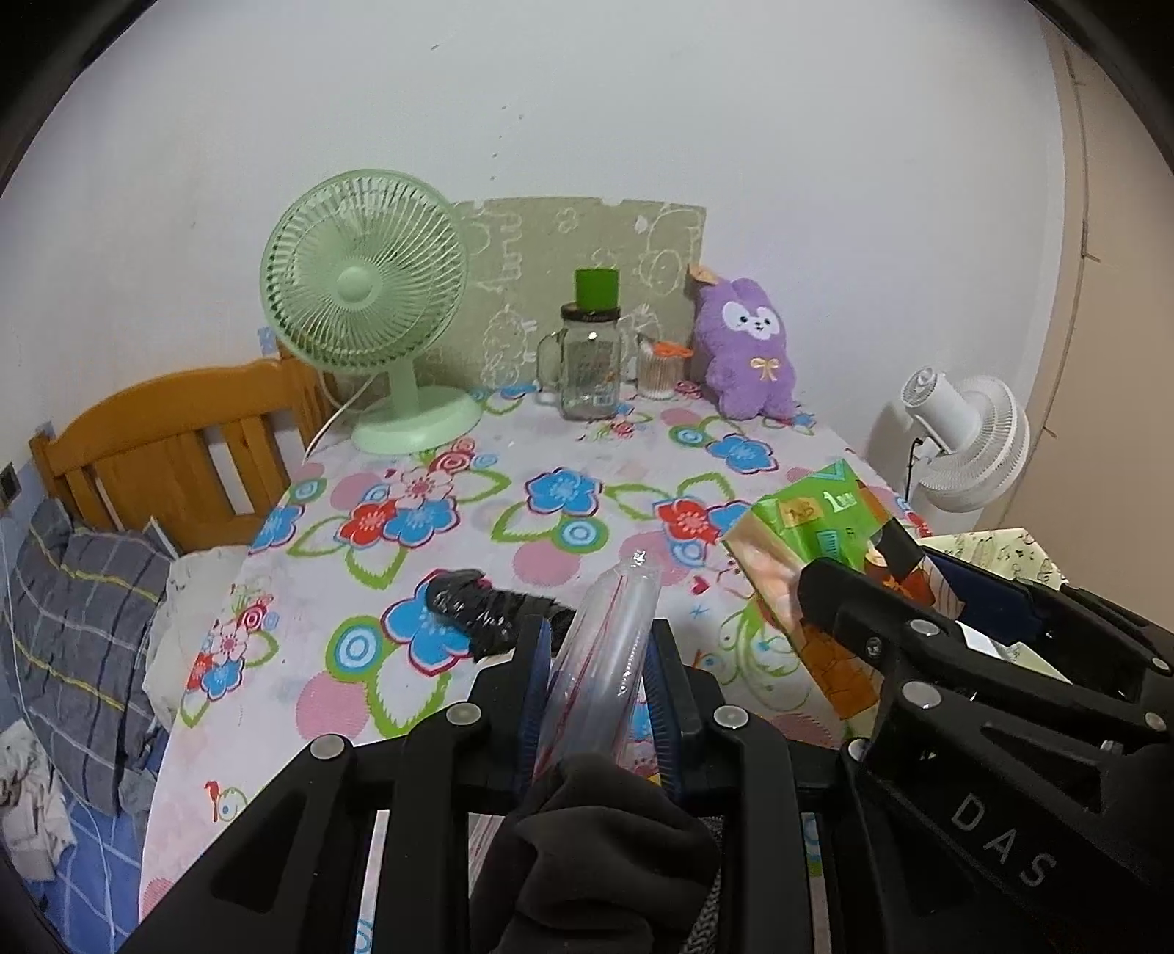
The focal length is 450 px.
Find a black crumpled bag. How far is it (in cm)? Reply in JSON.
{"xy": [489, 609], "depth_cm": 28.4}
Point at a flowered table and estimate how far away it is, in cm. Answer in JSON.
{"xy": [439, 515], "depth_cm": 41.0}
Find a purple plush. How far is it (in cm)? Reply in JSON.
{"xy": [747, 345], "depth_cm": 56.2}
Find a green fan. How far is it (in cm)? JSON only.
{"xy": [366, 307], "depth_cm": 35.7}
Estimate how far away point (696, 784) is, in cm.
6.6
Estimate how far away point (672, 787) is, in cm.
7.0
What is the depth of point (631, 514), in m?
0.413
